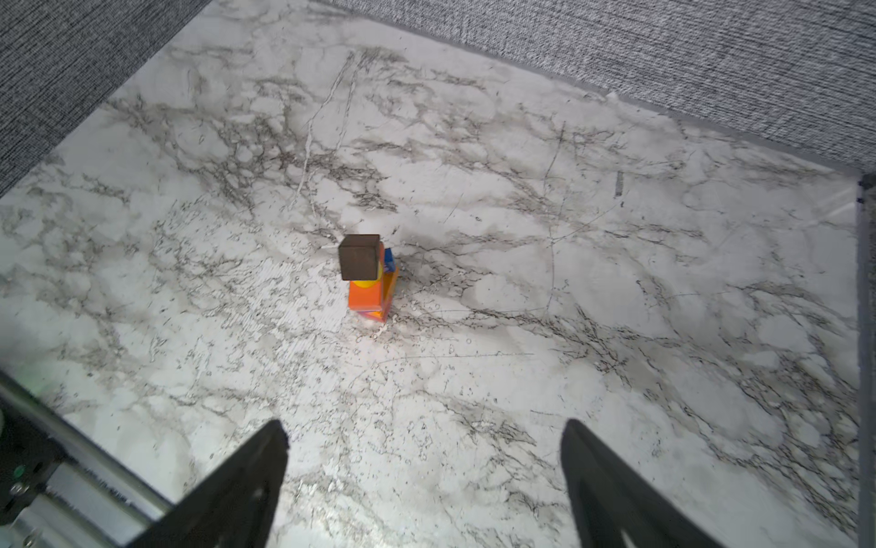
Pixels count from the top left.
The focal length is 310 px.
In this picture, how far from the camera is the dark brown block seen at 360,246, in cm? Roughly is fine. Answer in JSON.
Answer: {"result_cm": 25}
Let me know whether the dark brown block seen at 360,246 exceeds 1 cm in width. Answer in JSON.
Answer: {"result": true}
